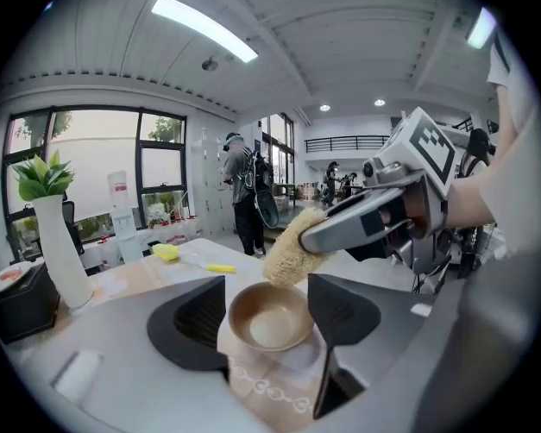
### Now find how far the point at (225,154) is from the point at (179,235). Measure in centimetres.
176.1 centimetres.

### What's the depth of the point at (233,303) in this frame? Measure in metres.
0.159 metres.

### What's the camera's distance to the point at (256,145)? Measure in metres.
3.795 metres.

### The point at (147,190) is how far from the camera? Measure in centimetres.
178.1 centimetres.

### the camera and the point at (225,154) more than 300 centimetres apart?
No.

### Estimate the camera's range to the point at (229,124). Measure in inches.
111.3 inches.

